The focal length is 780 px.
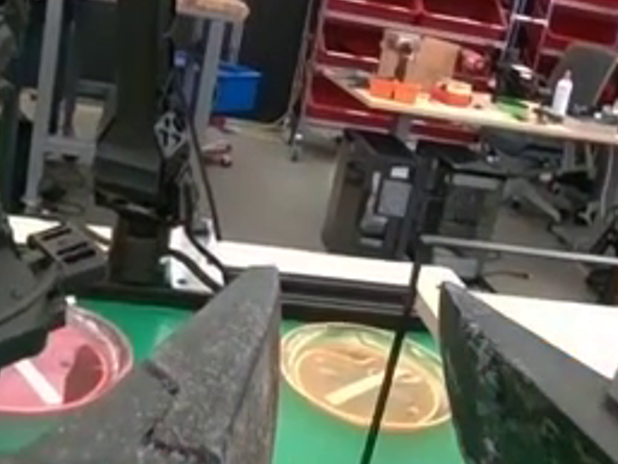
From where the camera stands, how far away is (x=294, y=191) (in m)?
3.938

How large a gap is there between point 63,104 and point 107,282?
7.780 feet

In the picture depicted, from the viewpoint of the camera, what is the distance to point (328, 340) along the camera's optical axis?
0.700 m

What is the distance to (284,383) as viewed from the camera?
0.633m

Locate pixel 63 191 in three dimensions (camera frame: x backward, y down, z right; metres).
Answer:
(-3.175, -0.173, -1.021)

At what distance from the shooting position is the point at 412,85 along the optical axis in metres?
3.241

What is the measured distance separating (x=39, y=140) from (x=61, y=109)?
0.782 feet

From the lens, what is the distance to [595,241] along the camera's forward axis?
3.605m

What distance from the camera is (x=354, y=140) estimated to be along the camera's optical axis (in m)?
3.214

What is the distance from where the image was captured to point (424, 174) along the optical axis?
3.034 m

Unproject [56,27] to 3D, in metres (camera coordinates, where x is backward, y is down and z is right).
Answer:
(-2.563, -0.699, -0.866)

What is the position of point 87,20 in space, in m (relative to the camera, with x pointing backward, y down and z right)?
(-2.939, -0.829, -0.869)

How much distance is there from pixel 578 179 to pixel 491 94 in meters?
0.704

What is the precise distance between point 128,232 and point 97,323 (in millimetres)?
98

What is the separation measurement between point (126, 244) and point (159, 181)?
75 mm

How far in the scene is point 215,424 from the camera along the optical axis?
0.065 meters

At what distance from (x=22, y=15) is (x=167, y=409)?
1.278ft

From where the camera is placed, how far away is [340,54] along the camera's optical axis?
3830 millimetres
